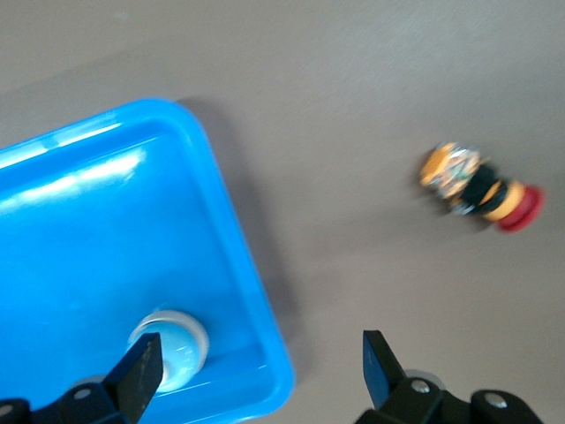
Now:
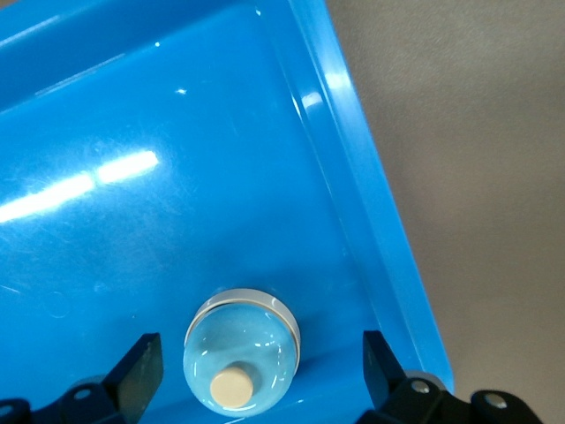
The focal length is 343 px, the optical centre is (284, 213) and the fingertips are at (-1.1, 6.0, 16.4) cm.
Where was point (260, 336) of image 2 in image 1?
[178, 343]
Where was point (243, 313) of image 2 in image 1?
[167, 327]
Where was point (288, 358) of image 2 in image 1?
[196, 356]
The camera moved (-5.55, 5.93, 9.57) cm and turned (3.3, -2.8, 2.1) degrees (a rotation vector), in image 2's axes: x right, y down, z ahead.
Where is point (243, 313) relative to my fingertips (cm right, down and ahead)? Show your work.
Same point in image 1: (167, 327)
Lens distortion: small
Corrected for the turn = (167, 327) rotated by (-3.3, 2.8, -2.1) degrees = (188, 351)
Parallax in x = 188 - 243 = -55 px
Pixels from centre = 188 - 284 = -96 px
Depth = (focal length * move right - pixels from centre * move ahead) / parallax = (343 * (-5.55) - (-96) * 9.57) / (-55) = (-1903.65 - (-918.72)) / (-55) = -984.93 / (-55) = 17.9 cm
Right of the camera = (x - centre x) * depth / focal length = (243 - 284) * 17.9 / 343 = -2.1 cm
Down from the camera = (y - centre y) * depth / focal length = (313 - 213) * 17.9 / 343 = 5.2 cm
From the fingertips = (right, down, depth) - fingertips = (-2.1, 5.2, 17.9) - (-1.1, 6.0, 16.4) = (-1.0, -0.8, 1.5) cm
Between the fingers? no
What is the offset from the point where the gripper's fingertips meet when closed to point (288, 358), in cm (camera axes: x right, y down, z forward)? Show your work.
Same point in image 1: (196, 356)
Lens distortion: small
Corrected for the turn = (196, 356) rotated by (-3.3, 2.8, -2.1) degrees = (217, 381)
Parallax in x = 217 - 288 = -71 px
Pixels from centre = 217 - 284 = -67 px
Depth = (focal length * move right - pixels from centre * move ahead) / parallax = (343 * (-5.55) - (-67) * 9.57) / (-71) = (-1903.65 - (-641.19)) / (-71) = -1262.46 / (-71) = 17.8 cm
Right of the camera = (x - centre x) * depth / focal length = (288 - 284) * 17.8 / 343 = 0.2 cm
Down from the camera = (y - centre y) * depth / focal length = (358 - 213) * 17.8 / 343 = 7.5 cm
From the fingertips = (right, down, depth) - fingertips = (0.2, 7.5, 17.8) - (-1.1, 6.0, 16.4) = (1.3, 1.5, 1.4) cm
Between the fingers? maybe
